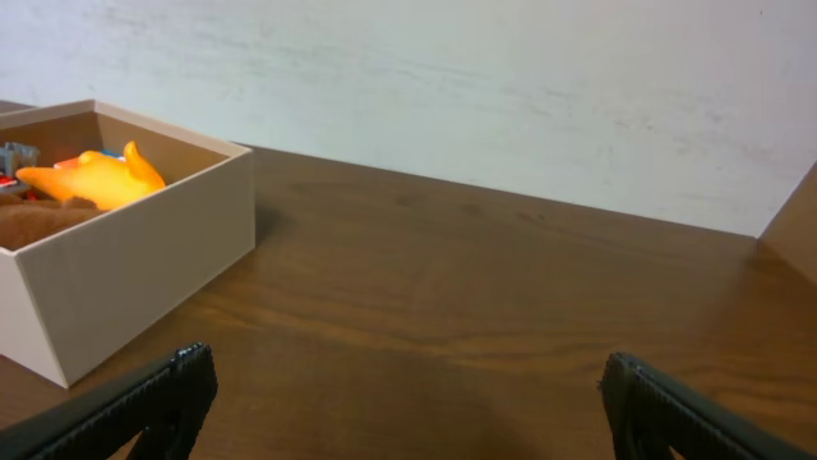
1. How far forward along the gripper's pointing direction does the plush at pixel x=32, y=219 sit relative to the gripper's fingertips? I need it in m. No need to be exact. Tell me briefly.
Approximately 0.17 m.
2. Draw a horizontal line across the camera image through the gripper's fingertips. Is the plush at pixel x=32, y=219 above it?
Yes.
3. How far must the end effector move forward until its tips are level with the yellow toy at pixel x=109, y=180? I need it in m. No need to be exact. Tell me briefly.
About 0.25 m, forward only.
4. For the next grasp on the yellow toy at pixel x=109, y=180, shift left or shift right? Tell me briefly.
Easy: left.
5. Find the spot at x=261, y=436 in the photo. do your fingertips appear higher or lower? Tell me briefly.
In the photo, the fingertips appear higher than the spot at x=261, y=436.
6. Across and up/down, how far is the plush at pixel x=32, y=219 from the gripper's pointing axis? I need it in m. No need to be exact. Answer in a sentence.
It's 0.24 m left and 0.03 m down.
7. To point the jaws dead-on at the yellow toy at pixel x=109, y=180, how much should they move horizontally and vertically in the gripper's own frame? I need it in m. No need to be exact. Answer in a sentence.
Shift 0.25 m left and 0.03 m down.
